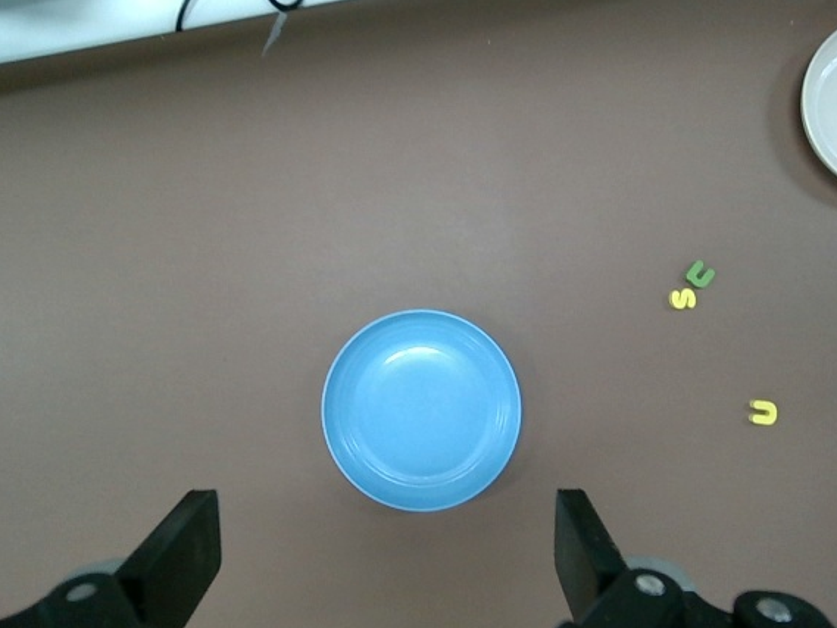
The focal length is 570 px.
> Give me the width of the blue plate, please. No need to be exact.
0.20 m
> Report the depth value at the blue plate. No need to be exact.
0.58 m
